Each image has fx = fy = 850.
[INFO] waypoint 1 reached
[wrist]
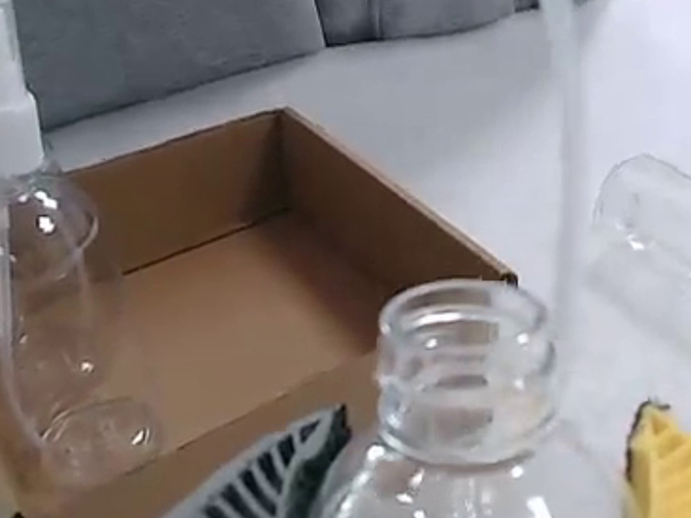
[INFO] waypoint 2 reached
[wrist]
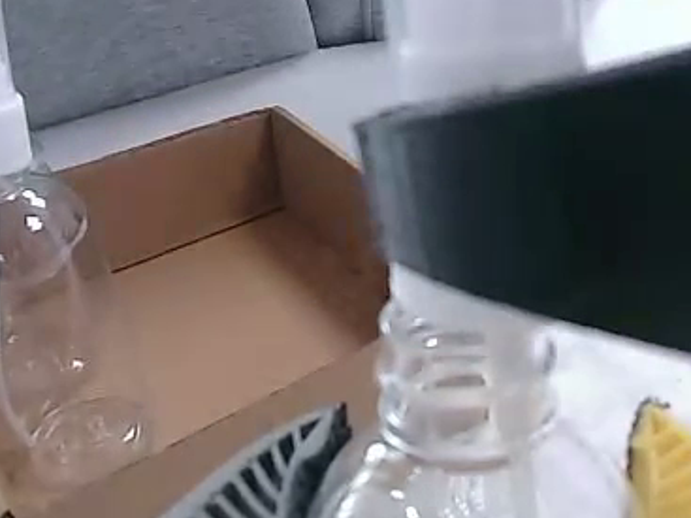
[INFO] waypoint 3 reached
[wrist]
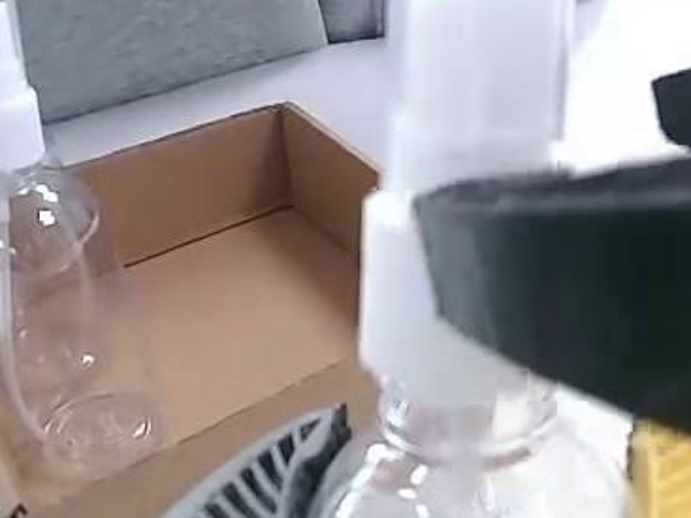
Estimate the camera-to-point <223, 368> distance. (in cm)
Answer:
31.3 centimeters
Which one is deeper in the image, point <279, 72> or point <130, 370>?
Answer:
point <279, 72>
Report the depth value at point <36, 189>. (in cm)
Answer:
23.2 centimeters
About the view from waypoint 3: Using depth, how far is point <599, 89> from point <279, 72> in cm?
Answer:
18.3 centimeters
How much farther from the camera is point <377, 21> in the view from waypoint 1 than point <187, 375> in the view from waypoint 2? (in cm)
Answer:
18.2 centimeters
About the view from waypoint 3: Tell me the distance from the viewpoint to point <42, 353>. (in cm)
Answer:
25.6 centimeters
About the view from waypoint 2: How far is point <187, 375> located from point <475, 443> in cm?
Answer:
22.8 centimeters
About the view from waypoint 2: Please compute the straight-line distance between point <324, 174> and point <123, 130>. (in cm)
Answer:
14.1 centimeters
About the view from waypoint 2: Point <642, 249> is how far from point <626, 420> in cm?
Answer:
23.3 centimeters
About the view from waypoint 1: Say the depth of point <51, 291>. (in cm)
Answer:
24.2 centimeters
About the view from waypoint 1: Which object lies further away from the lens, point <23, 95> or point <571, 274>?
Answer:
point <571, 274>
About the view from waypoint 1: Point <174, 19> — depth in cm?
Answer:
41.5 centimeters
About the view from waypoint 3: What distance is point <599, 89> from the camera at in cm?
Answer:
46.2 centimeters
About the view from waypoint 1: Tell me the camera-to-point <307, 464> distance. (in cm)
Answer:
10.4 centimeters
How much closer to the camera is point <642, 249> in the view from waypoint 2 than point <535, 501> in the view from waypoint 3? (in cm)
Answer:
3.3 centimeters
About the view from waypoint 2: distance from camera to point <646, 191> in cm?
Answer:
5.9 centimeters
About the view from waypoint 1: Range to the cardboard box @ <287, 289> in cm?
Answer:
34.6 centimeters
